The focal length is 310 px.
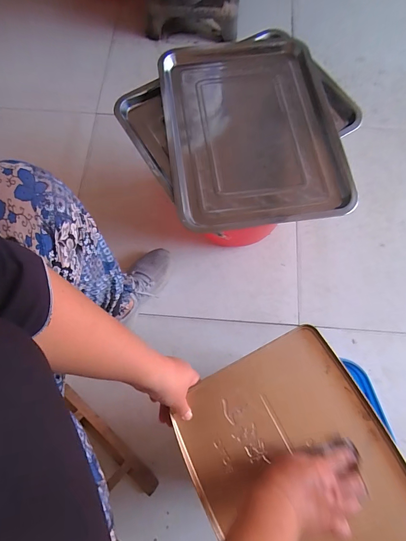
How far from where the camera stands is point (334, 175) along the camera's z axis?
20.21 inches

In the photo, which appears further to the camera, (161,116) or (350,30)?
(350,30)

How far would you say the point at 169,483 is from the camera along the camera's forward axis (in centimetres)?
67.6

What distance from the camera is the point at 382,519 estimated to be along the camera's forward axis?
0.442 m

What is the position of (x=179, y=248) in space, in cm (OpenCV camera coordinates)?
(-6.0, -5.7, 80.5)

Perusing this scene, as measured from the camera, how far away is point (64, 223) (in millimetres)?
361

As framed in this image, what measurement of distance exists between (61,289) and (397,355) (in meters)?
0.749

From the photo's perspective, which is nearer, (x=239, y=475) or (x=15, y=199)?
(x=15, y=199)

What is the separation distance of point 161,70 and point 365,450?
0.723 m

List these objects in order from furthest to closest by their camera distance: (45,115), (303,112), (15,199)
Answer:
(45,115), (303,112), (15,199)

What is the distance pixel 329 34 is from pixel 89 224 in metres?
1.061

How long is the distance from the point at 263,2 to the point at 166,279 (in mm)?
995

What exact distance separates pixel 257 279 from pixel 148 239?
0.307 metres

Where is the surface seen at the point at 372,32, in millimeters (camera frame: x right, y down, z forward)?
(527, -738, 976)

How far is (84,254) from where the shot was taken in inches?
16.31

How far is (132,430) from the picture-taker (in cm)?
72.0

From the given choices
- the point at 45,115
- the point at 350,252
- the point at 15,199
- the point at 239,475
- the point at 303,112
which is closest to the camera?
the point at 15,199

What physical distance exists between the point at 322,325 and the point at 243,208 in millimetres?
399

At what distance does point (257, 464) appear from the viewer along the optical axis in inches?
18.13

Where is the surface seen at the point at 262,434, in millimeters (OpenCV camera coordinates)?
(90, 248, 474)

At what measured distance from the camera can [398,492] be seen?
1.480 ft

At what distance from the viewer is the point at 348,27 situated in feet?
3.276

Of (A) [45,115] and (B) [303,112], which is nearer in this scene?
(B) [303,112]
